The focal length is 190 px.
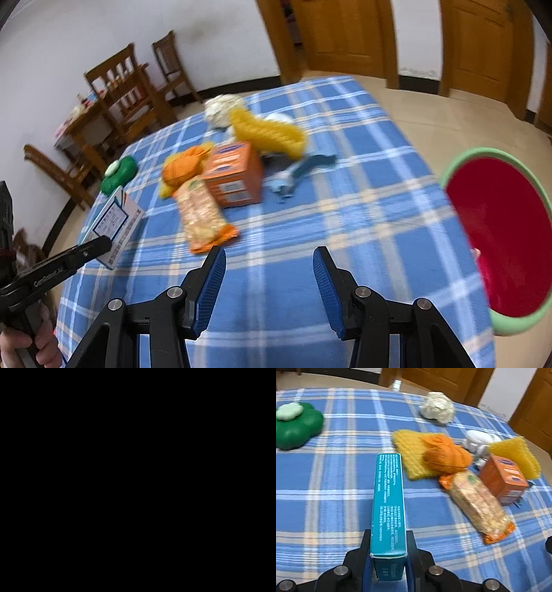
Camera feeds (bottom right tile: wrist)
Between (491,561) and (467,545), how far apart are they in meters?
0.035

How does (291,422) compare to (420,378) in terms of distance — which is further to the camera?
(420,378)

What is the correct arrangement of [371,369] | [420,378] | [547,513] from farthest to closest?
[420,378] → [371,369] → [547,513]

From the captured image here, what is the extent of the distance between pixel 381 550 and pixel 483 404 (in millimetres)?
1826

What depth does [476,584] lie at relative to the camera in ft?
0.235

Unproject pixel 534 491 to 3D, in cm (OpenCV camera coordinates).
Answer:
(21.9, 1.7, 28.1)

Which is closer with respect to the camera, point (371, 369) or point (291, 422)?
point (291, 422)

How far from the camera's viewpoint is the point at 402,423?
290mm

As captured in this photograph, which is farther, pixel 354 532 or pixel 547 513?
pixel 547 513

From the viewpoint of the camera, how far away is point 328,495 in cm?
17.3

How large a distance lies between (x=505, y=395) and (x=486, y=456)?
161.5 centimetres

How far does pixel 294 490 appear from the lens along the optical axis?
0.537 ft

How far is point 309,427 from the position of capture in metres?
0.204

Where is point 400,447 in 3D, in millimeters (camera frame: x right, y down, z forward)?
(-16, -41, 229)

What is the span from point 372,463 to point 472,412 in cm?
30.1

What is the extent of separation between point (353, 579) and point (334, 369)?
6.856 ft

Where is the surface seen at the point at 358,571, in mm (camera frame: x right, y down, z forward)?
(-25, 42, 74)

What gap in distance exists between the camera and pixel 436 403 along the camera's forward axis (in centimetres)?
29.0

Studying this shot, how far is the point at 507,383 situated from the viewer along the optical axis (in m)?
1.372

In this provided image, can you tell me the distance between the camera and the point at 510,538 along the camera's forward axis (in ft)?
0.660

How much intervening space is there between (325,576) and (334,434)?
0.696 ft

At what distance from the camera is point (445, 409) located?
29.3cm

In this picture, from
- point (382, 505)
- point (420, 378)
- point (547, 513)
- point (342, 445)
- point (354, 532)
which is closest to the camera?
point (382, 505)
